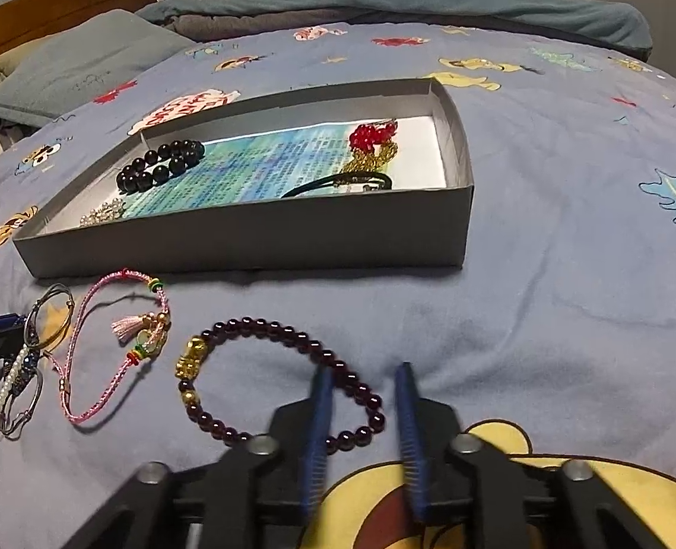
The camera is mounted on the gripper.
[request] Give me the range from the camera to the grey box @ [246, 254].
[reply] Close to 15.6 cm.
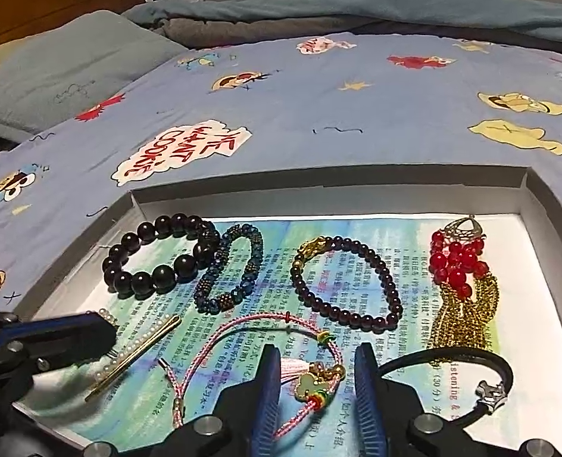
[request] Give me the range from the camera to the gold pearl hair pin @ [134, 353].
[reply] Close to 17.4 cm.
